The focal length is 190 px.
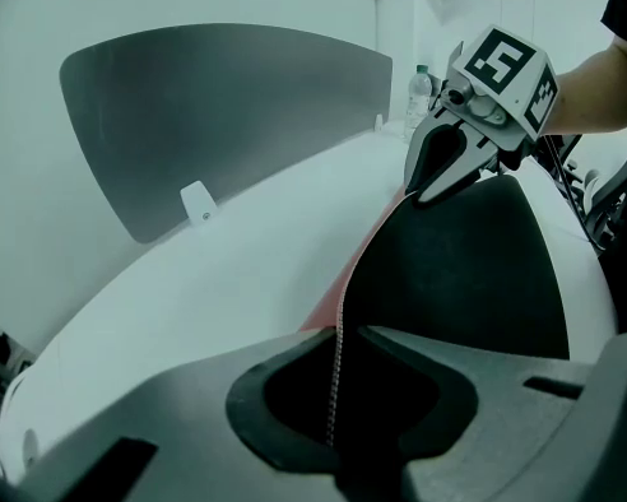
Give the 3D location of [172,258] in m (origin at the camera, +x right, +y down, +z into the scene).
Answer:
(-0.183, 0.012, 0.229)

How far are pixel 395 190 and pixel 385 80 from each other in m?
0.520

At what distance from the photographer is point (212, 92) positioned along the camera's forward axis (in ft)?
0.634

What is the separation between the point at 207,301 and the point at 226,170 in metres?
0.193

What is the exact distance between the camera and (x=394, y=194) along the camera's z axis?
274 millimetres

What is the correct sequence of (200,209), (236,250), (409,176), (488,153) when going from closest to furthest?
(488,153) < (409,176) < (236,250) < (200,209)

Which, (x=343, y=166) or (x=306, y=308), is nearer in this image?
(x=306, y=308)

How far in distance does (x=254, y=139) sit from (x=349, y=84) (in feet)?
1.008

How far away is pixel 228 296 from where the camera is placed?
182 millimetres

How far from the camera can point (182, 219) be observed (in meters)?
0.250

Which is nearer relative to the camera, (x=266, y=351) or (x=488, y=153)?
(x=266, y=351)

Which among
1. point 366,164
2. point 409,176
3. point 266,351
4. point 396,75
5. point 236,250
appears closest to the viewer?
point 266,351

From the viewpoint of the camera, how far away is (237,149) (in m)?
0.266

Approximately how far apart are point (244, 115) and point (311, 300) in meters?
0.275

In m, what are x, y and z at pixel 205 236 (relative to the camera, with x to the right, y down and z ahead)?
(-0.147, -0.018, 0.251)

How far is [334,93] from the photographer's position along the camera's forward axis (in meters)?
0.353

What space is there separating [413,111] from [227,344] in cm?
65.8

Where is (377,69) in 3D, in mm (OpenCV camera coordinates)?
(176, -550, 416)

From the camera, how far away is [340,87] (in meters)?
0.356

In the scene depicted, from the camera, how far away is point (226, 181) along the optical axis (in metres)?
0.278

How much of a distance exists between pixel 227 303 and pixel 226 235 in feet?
0.344

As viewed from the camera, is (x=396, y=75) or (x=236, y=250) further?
(x=396, y=75)

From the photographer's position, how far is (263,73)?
0.225 metres
